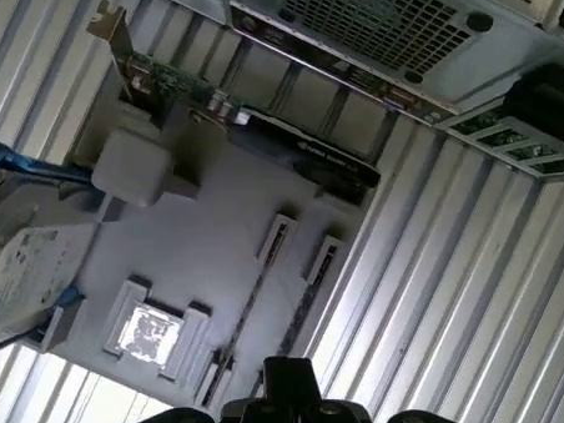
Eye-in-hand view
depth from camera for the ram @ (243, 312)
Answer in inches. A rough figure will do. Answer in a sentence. It's roughly 14 inches from the lens.
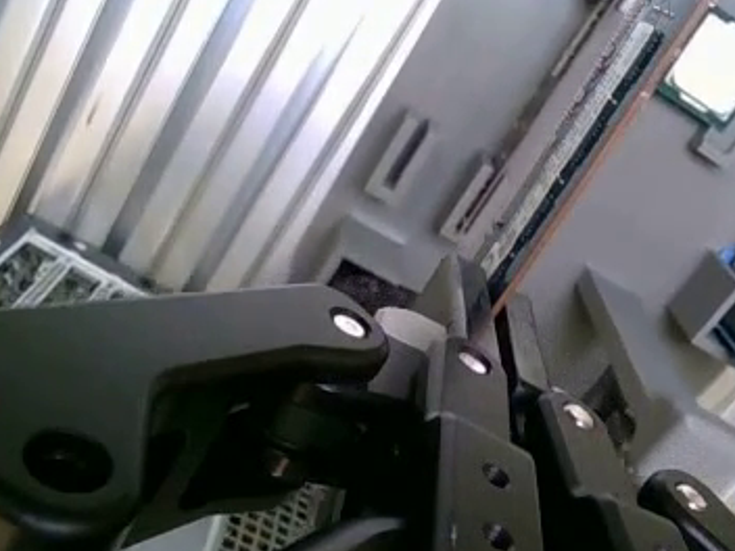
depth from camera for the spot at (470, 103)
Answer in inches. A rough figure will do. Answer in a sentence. It's roughly 14 inches from the lens.
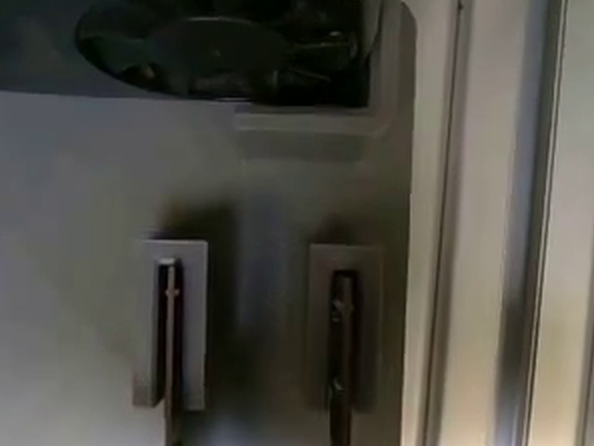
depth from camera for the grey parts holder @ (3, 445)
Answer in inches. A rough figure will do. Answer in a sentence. It's roughly 7 inches from the lens.
